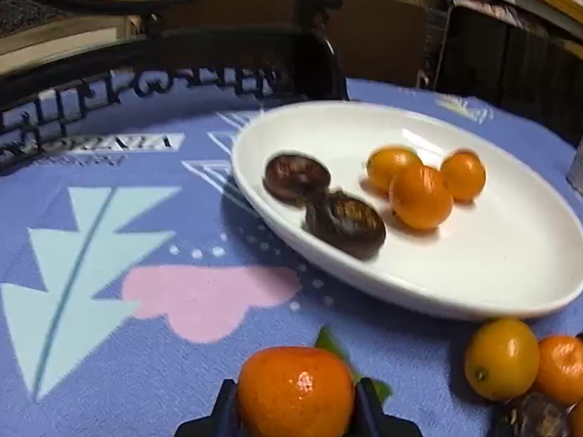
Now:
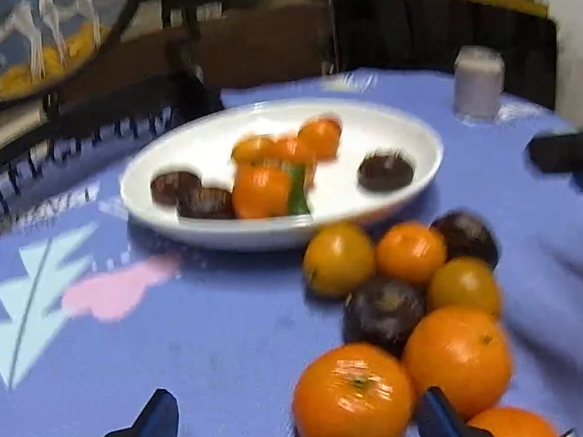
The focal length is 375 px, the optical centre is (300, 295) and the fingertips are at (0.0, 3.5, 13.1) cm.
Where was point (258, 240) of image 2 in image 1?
[405, 297]
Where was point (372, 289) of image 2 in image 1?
[536, 410]
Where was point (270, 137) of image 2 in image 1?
[417, 157]
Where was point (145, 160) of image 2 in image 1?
[261, 130]
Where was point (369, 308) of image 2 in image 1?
[532, 434]
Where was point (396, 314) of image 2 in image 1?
out of view
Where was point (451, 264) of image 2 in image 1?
out of view
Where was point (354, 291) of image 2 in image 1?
[515, 405]
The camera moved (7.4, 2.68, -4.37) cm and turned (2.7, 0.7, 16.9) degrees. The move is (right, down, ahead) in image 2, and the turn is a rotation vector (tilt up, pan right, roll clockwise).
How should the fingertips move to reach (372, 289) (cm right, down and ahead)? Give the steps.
Same point in image 1: (536, 410)
Lens distortion: too large to triangulate
Depth by eye ≈ 17.3 cm
Right of the camera = (x - centre x) · depth / focal length = (372 - 300) · 17.3 / 375 = 3.3 cm
Down from the camera = (y - centre y) · depth / focal length = (289 - 295) · 17.3 / 375 = -0.3 cm
From the fingertips = (right, down, depth) - fingertips = (3.3, -0.3, 17.3) - (0.0, 3.5, 13.1) = (3.3, -3.8, 4.2) cm
Would the fingertips close on that exact spot? no
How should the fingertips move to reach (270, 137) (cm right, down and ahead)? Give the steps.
Same point in image 1: (417, 157)
Lens distortion: too large to triangulate
Depth by eye ≈ 28.8 cm
Right of the camera ≈ -2.5 cm
Down from the camera ≈ -13.0 cm
From the fingertips = (right, down, depth) - fingertips = (-2.5, -13.0, 28.8) - (0.0, 3.5, 13.1) = (-2.5, -16.5, 15.7) cm
Would the fingertips close on that exact spot? no
